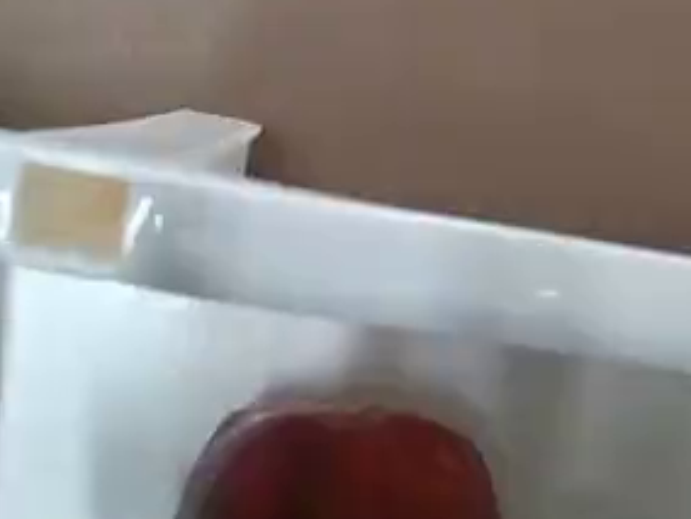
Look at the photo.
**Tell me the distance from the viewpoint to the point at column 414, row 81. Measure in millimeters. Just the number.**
195

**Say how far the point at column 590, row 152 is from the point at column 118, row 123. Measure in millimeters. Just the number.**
98

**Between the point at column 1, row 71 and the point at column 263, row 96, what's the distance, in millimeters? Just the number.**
53

